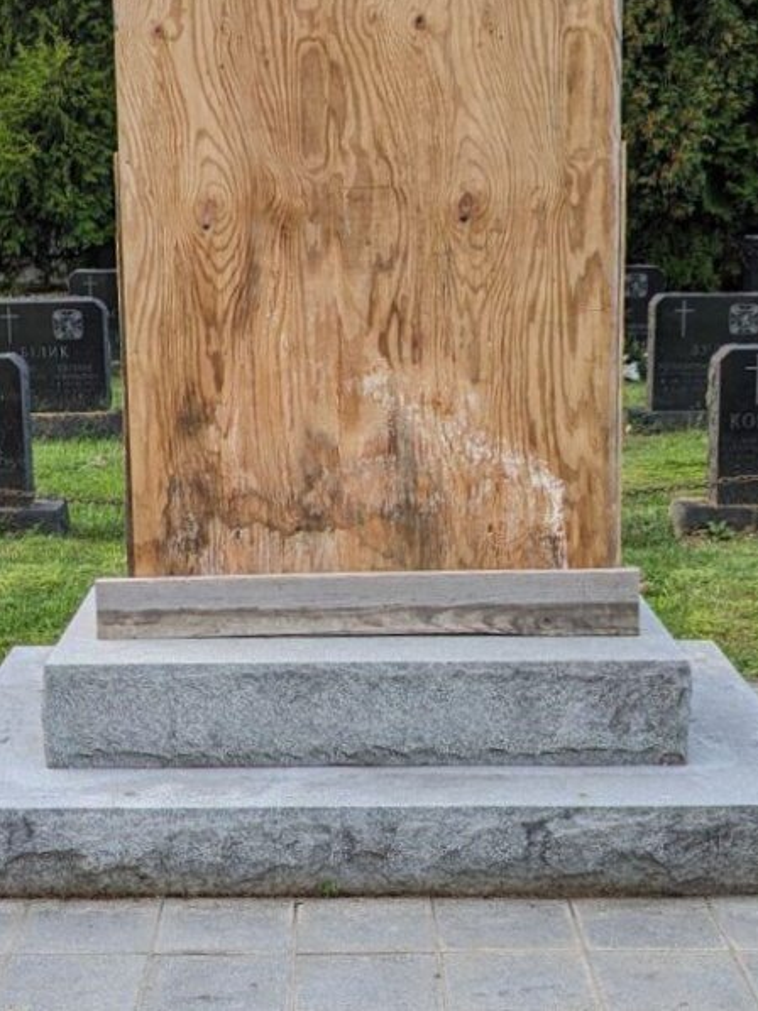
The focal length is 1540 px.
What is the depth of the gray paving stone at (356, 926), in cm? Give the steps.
Endpoints: (293, 927), (439, 926)
Physical size ~ 29.3 cm
Apparent size = sqrt((439 - 293)**2 + (927 - 926)**2) = 146 px
Distance = focal length * physical size / apparent size = 1540 * 29.3 / 146 = 309.1 cm
